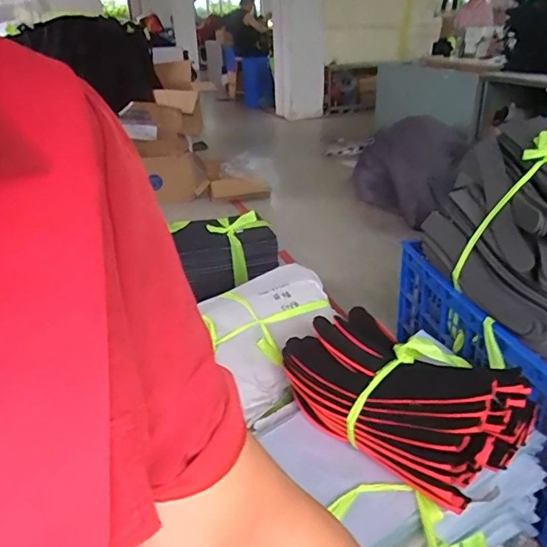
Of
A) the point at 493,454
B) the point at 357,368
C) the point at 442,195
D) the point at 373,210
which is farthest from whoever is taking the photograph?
the point at 373,210

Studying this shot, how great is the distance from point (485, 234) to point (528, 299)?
180 mm

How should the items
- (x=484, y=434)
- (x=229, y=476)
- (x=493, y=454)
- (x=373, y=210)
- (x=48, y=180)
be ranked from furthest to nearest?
1. (x=373, y=210)
2. (x=493, y=454)
3. (x=484, y=434)
4. (x=229, y=476)
5. (x=48, y=180)

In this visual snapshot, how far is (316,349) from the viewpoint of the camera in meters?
1.056

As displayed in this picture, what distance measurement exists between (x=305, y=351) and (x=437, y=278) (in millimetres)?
491

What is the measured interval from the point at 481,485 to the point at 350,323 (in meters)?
0.409

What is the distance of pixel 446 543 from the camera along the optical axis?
882 millimetres

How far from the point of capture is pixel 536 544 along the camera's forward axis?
42.54 inches

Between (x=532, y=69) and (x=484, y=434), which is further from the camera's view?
(x=532, y=69)

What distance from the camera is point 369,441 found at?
932mm

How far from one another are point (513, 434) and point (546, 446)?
8.33 inches

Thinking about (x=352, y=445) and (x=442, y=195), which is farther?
(x=442, y=195)

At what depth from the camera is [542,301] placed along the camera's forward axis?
1051 millimetres

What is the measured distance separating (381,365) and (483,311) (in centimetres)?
30.6

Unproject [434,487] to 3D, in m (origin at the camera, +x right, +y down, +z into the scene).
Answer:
(0.271, 0.361, 0.827)

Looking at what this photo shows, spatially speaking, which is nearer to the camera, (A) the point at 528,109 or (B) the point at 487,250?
(B) the point at 487,250

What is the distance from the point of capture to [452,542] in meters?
0.899

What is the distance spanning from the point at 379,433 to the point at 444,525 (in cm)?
19.4

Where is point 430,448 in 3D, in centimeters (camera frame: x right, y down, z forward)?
(27.2, 30.3, 84.8)

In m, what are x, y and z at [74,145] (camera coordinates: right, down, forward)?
(-0.066, -0.042, 0.160)

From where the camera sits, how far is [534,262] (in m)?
1.057

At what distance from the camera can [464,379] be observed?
962 millimetres

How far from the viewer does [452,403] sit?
87.0 centimetres
